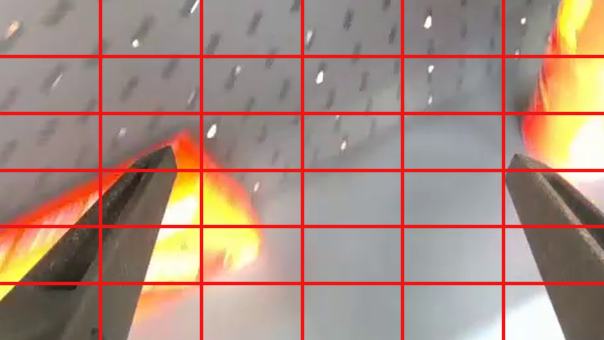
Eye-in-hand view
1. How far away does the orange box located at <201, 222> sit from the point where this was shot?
roughly 24.9cm
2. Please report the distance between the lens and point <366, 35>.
roughly 25.1cm
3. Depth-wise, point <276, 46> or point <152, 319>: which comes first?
point <276, 46>
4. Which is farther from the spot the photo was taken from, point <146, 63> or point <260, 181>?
point <260, 181>
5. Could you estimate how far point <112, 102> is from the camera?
roughly 21.6cm
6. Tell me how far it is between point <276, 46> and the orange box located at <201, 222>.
roughly 10.9cm
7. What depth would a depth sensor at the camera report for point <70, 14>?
roughly 17.9cm
